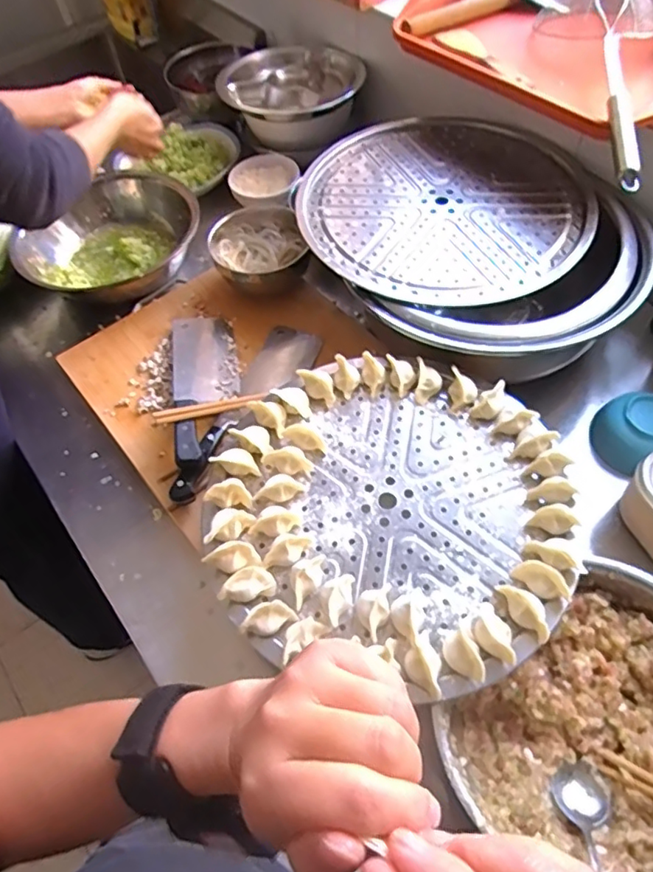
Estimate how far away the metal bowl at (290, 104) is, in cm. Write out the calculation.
Opposite edges: (214, 83), (364, 83)
True size ≈ 27.4 cm
Apparent size = 364 - 214 = 150 px
Focal length ≈ 570 px
Distance = focal length * true size / apparent size = 570 * 27.4 / 150 = 104.1 cm
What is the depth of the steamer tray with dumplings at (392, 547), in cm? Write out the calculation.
Opposite edges: (201, 521), (578, 521)
True size ≈ 36.7 cm
Apparent size = 578 - 201 = 377 px
Distance = focal length * true size / apparent size = 570 * 36.7 / 377 = 55.5 cm
